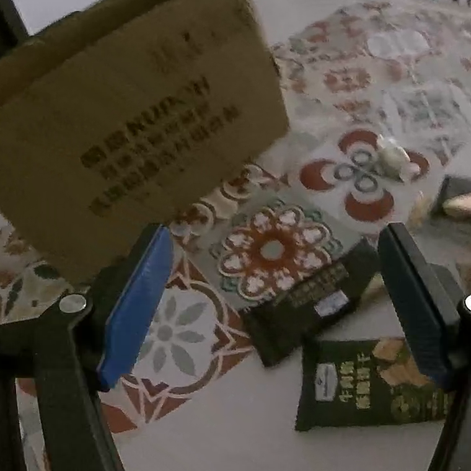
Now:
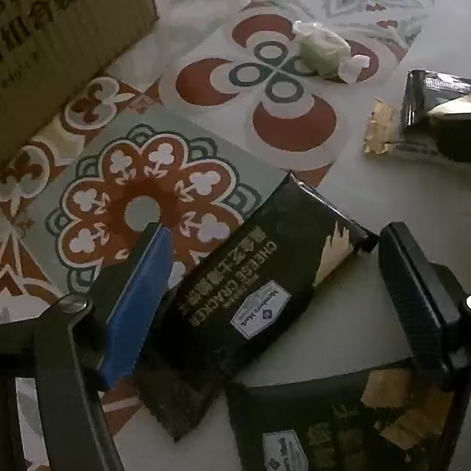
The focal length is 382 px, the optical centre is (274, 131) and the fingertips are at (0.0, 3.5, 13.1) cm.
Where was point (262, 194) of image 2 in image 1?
[344, 245]
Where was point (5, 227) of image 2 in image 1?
[179, 250]
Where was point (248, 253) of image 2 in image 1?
[331, 275]
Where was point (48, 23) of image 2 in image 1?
[219, 130]
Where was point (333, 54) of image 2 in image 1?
[397, 163]
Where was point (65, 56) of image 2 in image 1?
[227, 149]
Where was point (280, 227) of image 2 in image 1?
[351, 264]
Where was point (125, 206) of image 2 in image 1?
[262, 245]
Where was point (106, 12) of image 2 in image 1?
[256, 125]
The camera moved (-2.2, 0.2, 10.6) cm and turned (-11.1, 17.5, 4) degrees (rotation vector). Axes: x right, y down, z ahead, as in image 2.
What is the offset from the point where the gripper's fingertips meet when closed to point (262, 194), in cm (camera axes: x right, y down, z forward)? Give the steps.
Same point in image 1: (344, 245)
Lens distortion: too large to triangulate
Depth by eye: about 14.0 cm
Right of the camera = (x - centre x) * depth / focal length = (262 - 274) * 14.0 / 382 = -0.4 cm
Down from the camera = (y - centre y) * depth / focal length = (194 - 131) * 14.0 / 382 = 2.3 cm
From the fingertips = (right, down, depth) - fingertips = (-0.4, 2.3, 14.0) - (0.0, 3.5, 13.1) = (-0.4, -1.2, 0.9) cm
Between the fingers? maybe
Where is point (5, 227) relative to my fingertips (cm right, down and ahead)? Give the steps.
Same point in image 1: (179, 250)
Lens distortion: too large to triangulate
Depth by eye: about 13.7 cm
Right of the camera: about -12.2 cm
Down from the camera: about 4.3 cm
From the fingertips = (right, down, depth) - fingertips = (-12.2, 4.3, 13.7) - (0.0, 3.5, 13.1) = (-12.2, 0.8, 0.6) cm
Between the fingers? no
